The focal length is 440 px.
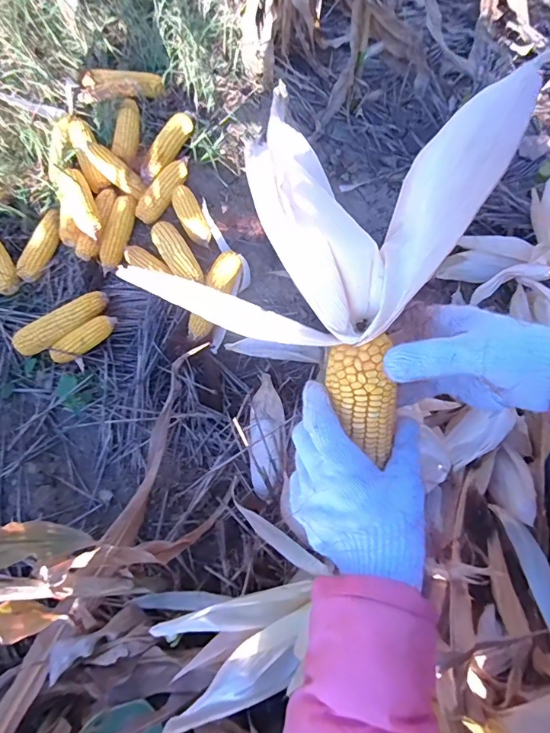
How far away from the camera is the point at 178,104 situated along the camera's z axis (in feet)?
3.564

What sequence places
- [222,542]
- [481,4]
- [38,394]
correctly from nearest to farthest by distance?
[222,542]
[38,394]
[481,4]

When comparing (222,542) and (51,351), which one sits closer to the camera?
(222,542)

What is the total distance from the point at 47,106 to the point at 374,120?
78.3cm

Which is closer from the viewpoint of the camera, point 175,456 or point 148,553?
point 148,553

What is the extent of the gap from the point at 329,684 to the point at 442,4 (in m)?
1.724

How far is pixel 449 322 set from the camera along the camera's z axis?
31.4 centimetres

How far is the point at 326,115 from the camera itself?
1076mm

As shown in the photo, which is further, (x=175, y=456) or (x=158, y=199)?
(x=158, y=199)

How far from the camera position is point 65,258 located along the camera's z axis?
965mm

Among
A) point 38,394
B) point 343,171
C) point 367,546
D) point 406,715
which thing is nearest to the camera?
point 406,715

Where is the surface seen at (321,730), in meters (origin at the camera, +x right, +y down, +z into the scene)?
(0.025, 0.201, 0.241)

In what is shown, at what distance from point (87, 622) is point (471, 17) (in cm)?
170.7

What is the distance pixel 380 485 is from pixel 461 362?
0.098 meters

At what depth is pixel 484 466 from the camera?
639mm

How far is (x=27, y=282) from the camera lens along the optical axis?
0.943m

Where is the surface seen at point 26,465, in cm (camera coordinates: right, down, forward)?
(-45.2, 18.1, 79.3)

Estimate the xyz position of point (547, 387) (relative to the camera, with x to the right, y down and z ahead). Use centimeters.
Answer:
(17.8, 1.4, 28.5)

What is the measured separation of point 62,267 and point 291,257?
80.6cm

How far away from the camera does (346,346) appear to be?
0.314m

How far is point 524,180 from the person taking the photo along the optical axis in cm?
102.1

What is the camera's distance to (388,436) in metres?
0.324

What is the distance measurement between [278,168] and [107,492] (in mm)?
689
